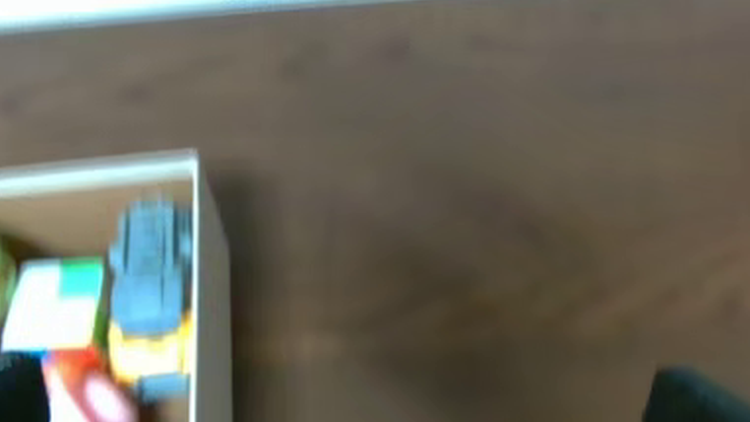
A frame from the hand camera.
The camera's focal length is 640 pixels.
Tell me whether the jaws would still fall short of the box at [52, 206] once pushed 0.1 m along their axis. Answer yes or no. yes
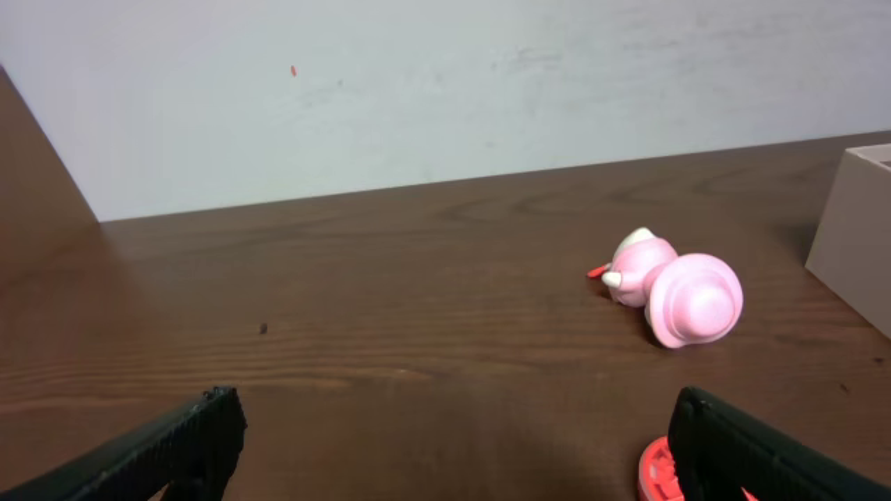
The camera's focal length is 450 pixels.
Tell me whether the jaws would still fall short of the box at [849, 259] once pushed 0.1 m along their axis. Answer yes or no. yes
